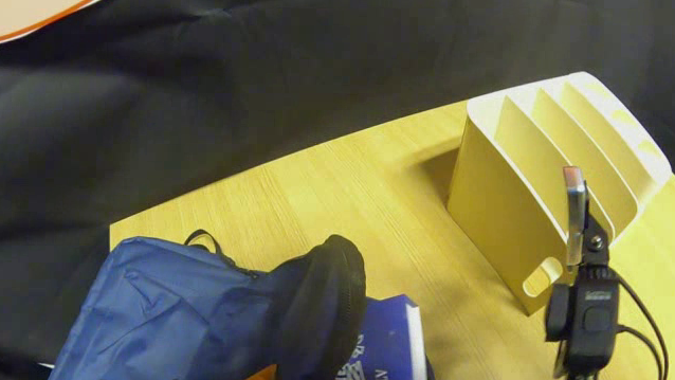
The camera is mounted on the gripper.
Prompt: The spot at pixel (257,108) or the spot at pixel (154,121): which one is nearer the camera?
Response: The spot at pixel (154,121)

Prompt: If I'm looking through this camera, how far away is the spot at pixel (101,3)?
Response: 22.5 centimetres

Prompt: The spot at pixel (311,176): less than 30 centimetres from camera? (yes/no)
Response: No

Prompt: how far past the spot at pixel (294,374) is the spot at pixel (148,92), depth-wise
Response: 23.6 centimetres

